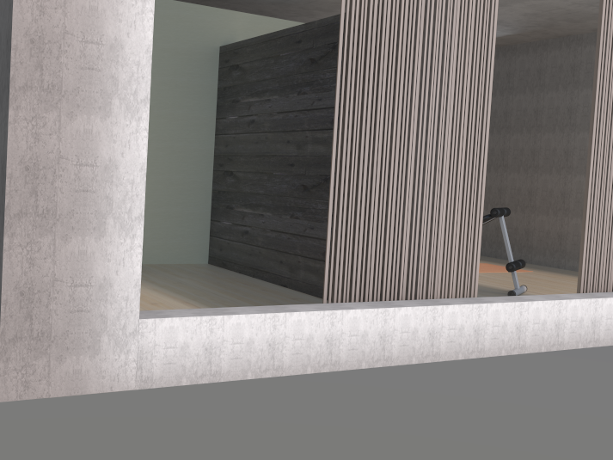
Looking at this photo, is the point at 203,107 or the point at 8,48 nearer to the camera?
the point at 8,48

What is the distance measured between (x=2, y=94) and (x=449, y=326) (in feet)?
8.51

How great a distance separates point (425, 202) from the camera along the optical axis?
171 inches

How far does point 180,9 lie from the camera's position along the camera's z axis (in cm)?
716

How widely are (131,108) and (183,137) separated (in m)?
4.17

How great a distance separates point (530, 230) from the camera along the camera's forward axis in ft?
31.6

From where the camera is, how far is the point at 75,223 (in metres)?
3.09

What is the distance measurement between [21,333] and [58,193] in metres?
0.58

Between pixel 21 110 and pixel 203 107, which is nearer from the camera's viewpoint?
pixel 21 110

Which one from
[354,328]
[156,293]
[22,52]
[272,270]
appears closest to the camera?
[22,52]

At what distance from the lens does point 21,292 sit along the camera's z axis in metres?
3.00

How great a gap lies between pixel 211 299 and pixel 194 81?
2.71 metres

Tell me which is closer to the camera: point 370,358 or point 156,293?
point 370,358

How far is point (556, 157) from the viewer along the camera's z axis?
9309 millimetres

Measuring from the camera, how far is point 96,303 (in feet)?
10.4

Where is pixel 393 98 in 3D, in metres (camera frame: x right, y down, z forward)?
(0.48, -0.72, 4.21)

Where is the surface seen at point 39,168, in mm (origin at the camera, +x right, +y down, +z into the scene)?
(-1067, -243, 2992)

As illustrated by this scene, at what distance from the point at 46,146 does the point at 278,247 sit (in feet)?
11.6

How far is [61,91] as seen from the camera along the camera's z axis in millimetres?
3010

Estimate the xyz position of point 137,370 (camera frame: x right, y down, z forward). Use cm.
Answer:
(-74, 61, 330)

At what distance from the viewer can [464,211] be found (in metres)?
4.52

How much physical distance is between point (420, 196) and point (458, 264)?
51 cm

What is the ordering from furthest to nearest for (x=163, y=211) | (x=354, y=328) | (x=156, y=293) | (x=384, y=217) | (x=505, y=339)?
(x=163, y=211) > (x=156, y=293) > (x=505, y=339) > (x=384, y=217) > (x=354, y=328)
